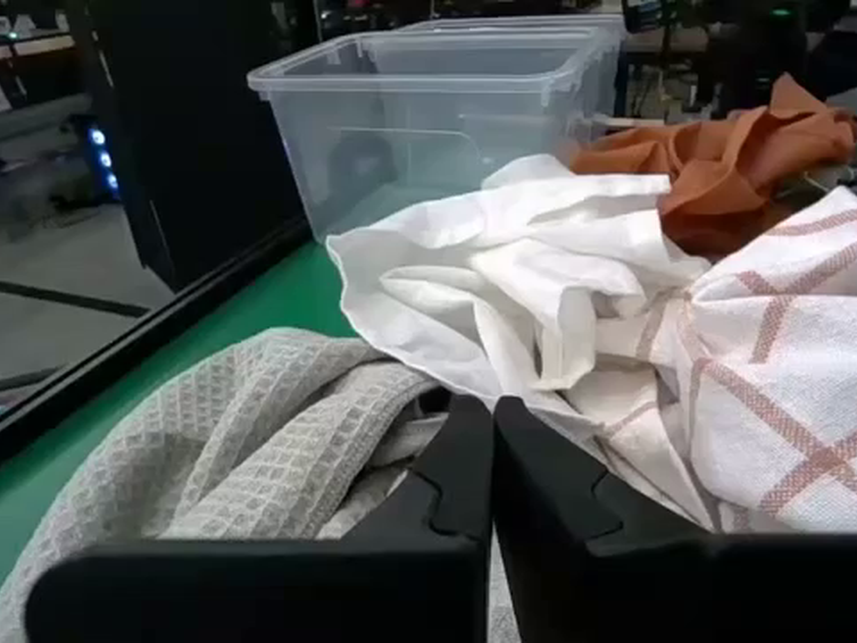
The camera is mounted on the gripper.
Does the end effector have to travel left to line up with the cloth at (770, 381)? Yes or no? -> no
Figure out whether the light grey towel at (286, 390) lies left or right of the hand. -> left
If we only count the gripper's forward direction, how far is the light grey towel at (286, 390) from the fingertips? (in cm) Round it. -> 10
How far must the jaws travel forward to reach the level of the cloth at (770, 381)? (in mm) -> 62
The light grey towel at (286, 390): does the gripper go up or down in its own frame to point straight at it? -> down
